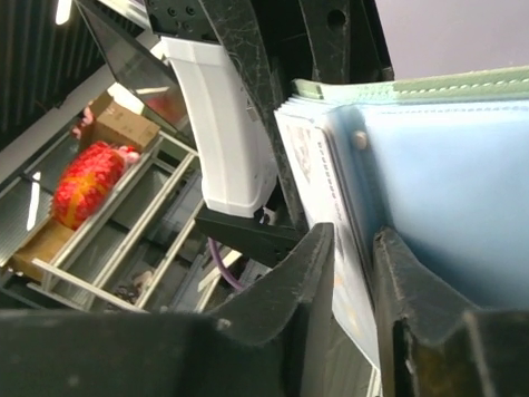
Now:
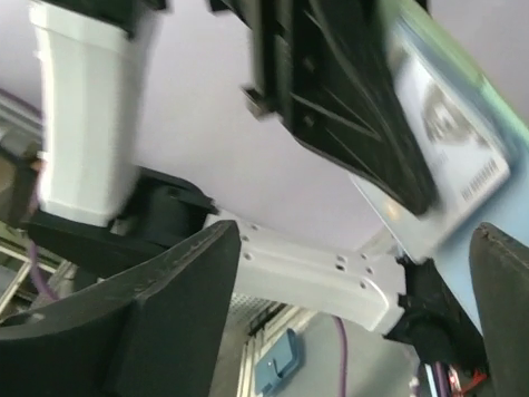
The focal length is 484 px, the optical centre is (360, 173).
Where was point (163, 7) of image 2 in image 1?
moved
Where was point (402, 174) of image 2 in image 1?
moved
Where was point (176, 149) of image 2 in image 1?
hidden
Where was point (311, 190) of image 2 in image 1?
hidden
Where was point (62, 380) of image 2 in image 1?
on the gripper
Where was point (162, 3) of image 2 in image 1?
moved
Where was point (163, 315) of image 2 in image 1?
on the gripper
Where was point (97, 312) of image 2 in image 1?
on the gripper
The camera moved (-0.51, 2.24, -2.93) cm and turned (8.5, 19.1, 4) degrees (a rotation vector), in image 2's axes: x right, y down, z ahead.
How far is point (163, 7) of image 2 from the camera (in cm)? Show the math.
In image 1: it moved, so can't triangulate
Depth ≈ 27.1 cm
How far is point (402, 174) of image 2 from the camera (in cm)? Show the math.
In image 1: it moved, so can't triangulate
Depth ≈ 19.8 cm
